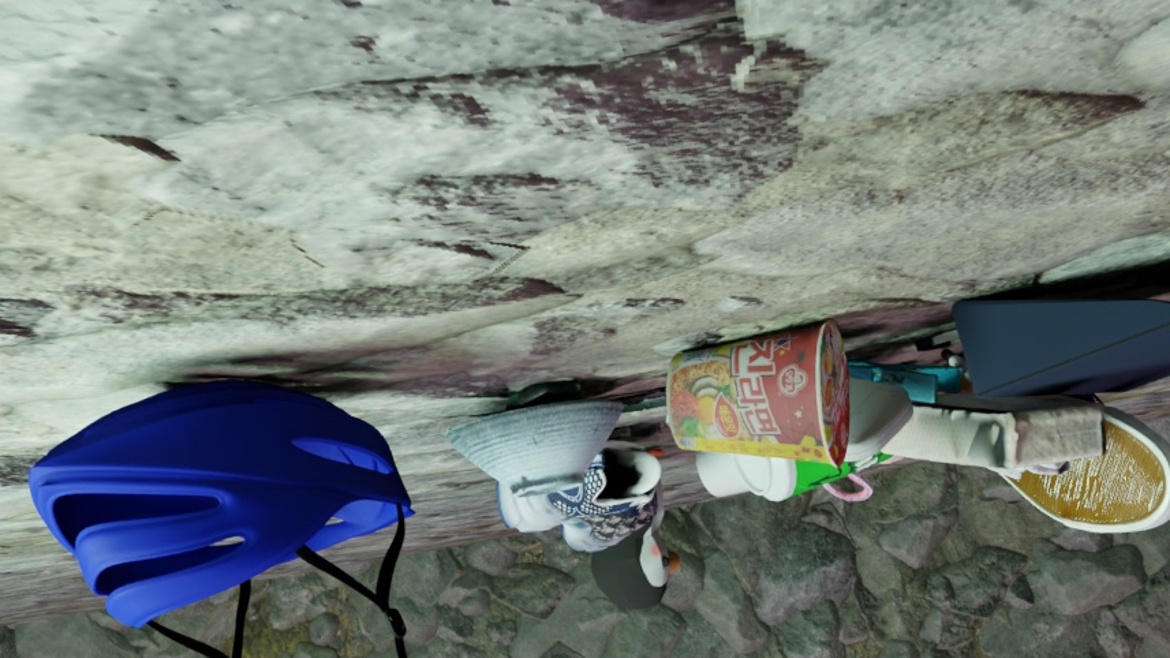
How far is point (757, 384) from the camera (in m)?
0.806
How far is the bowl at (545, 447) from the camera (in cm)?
95.6
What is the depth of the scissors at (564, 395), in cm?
98.1
